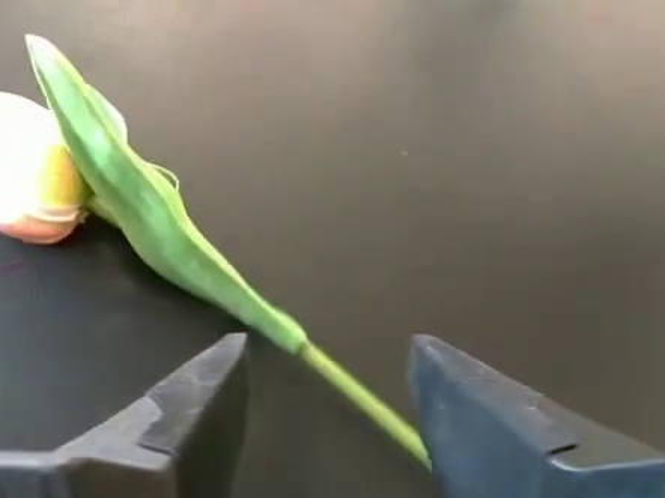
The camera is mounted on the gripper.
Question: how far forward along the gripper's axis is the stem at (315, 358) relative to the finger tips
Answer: Close to 0.030 m.

